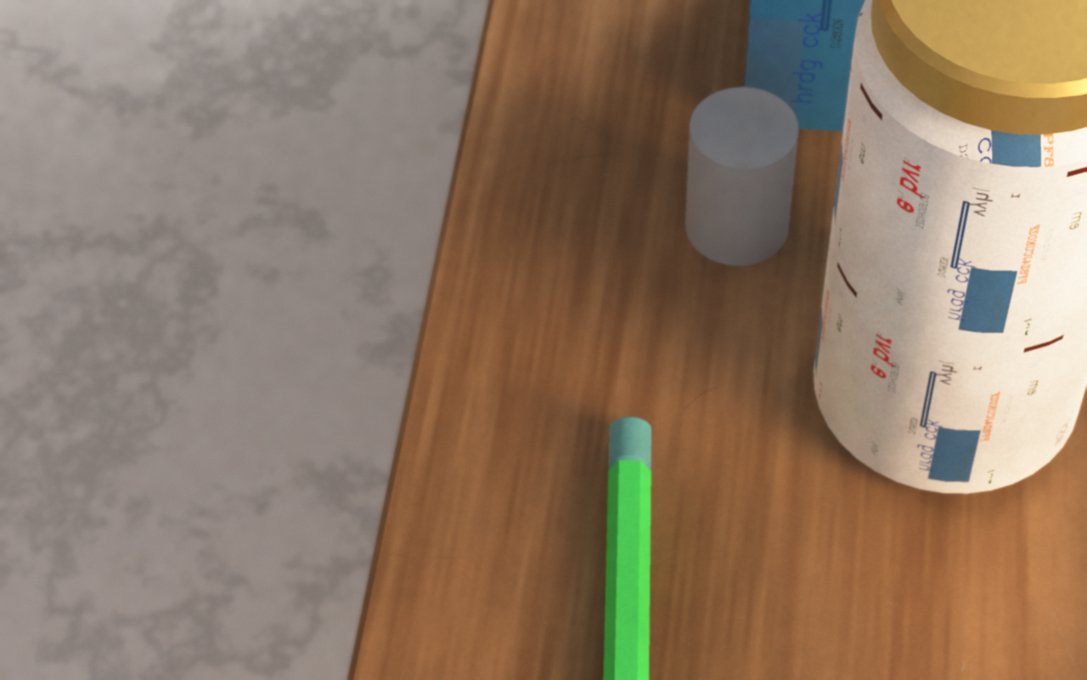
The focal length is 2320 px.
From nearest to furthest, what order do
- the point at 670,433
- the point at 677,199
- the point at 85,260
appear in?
the point at 670,433 < the point at 677,199 < the point at 85,260

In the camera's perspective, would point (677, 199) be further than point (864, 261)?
Yes

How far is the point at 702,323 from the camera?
0.614 metres

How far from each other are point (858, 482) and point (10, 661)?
43.64 inches

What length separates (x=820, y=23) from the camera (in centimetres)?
61.9

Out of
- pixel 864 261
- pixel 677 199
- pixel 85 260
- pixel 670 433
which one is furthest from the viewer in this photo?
pixel 85 260

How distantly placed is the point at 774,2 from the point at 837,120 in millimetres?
49

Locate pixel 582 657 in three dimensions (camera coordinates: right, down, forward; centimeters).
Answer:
(0.9, 7.6, 55.6)

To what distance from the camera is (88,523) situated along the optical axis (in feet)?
5.407

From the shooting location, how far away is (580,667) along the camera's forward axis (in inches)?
21.82

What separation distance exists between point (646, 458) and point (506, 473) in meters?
0.036

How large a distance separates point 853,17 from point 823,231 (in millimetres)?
59

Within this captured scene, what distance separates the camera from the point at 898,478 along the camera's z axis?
575 mm

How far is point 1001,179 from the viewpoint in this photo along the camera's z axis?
0.479 meters

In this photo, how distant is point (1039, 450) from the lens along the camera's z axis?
1.866 ft

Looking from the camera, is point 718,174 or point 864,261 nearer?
point 864,261

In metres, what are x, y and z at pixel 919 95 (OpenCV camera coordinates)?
(0.077, -0.050, 0.476)

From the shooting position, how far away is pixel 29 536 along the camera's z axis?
1642 millimetres

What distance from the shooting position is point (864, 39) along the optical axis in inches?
19.47

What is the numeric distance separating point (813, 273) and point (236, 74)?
1334 millimetres

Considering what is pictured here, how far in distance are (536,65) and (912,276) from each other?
18.9 cm

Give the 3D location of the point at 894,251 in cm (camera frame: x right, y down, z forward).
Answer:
(7.8, -2.0, 51.2)
